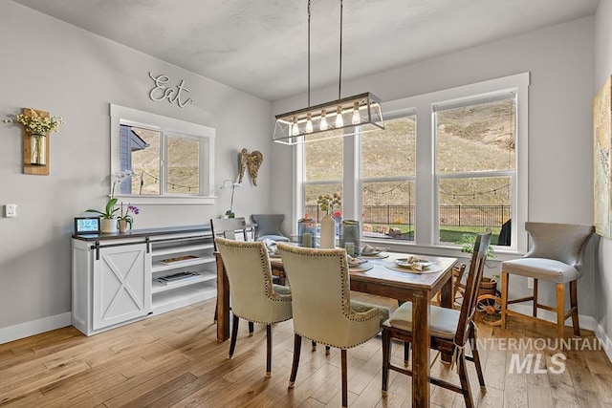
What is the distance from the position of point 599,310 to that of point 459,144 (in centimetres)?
206

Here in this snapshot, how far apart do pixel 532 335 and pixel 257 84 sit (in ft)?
14.4

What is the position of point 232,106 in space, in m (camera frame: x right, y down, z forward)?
(-1.10, -1.47, 4.75)

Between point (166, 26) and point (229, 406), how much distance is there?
3.32 metres

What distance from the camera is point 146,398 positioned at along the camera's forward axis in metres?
1.93

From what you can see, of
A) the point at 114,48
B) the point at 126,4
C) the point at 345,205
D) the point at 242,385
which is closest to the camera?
the point at 242,385

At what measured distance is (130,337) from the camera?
280 cm

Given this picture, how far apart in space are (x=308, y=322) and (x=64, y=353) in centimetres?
208

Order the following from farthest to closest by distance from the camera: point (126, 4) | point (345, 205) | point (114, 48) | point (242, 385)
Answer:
1. point (345, 205)
2. point (114, 48)
3. point (126, 4)
4. point (242, 385)

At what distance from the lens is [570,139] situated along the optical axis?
3.03m

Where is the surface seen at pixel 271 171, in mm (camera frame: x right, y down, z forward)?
(-600, -559, 5406)

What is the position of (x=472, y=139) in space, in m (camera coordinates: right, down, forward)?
(1.95, -0.75, 3.67)

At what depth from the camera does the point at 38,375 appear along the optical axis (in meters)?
2.19

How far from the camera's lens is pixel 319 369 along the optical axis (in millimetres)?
2277

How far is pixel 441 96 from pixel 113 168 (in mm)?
3817

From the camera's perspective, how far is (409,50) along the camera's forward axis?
3.59m

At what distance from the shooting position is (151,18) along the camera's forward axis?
9.72ft

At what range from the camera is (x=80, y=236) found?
2.90 m

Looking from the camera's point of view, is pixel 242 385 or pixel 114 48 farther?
pixel 114 48

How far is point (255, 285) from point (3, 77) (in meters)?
2.84

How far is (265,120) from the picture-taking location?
17.4 ft

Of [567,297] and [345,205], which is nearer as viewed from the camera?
[567,297]
